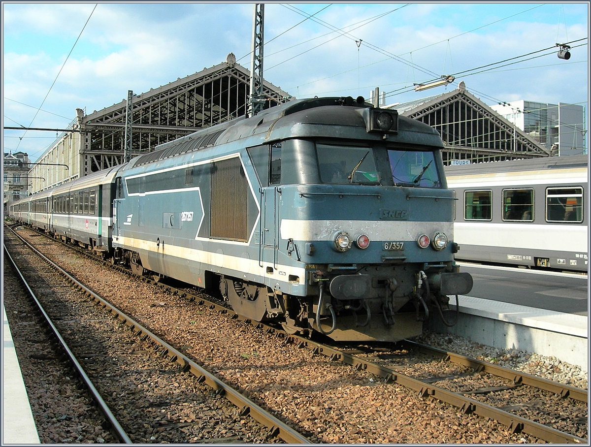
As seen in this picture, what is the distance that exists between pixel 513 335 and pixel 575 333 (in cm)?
98

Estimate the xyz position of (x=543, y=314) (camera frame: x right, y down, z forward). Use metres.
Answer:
(3.91, 1.44, 8.05)

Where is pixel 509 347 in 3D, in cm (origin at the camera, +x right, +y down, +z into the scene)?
(332, 192, 789)

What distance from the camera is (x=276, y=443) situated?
4.89m

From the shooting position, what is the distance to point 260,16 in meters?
14.7

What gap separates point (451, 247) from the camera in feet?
25.9

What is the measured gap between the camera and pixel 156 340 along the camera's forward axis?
27.6ft

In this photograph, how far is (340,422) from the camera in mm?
5281

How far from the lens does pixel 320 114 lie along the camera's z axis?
23.7 ft

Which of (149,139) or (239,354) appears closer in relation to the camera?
(239,354)

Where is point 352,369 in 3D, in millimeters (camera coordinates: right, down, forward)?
(779, 1999, 6988)

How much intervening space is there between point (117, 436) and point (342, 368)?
3107 mm

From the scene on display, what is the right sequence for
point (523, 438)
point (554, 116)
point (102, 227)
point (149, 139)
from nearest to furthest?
point (523, 438)
point (102, 227)
point (149, 139)
point (554, 116)

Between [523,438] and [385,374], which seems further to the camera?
[385,374]

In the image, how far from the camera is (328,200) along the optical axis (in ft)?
22.6

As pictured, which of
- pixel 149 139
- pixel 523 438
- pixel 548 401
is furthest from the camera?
pixel 149 139

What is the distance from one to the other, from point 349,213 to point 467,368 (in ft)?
8.91

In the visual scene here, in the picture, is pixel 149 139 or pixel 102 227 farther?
pixel 149 139

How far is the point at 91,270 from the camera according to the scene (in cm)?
1844

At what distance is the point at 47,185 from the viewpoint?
73750 millimetres

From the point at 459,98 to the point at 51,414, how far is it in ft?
137

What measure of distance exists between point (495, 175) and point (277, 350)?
1096 centimetres

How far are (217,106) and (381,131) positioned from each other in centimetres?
3794
